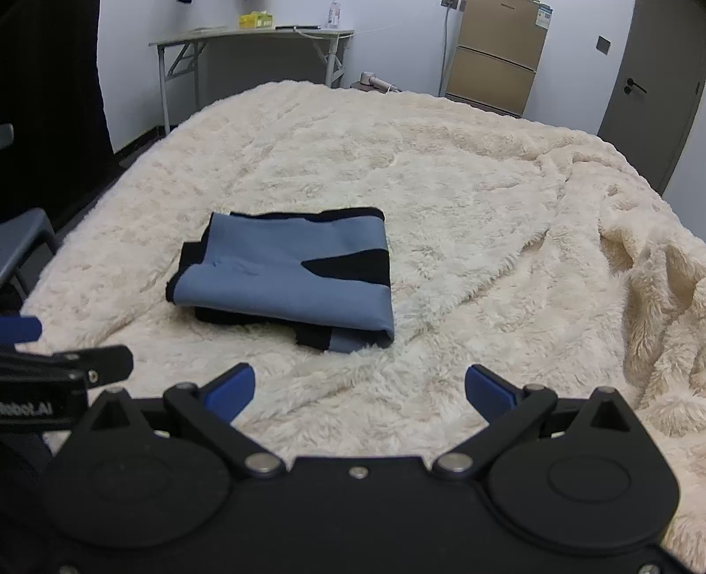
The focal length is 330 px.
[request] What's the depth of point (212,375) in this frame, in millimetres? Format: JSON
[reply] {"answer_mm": 272}
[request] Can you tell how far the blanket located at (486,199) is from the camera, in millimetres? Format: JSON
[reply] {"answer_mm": 517}
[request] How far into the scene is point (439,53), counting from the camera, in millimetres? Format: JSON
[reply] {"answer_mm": 1370}
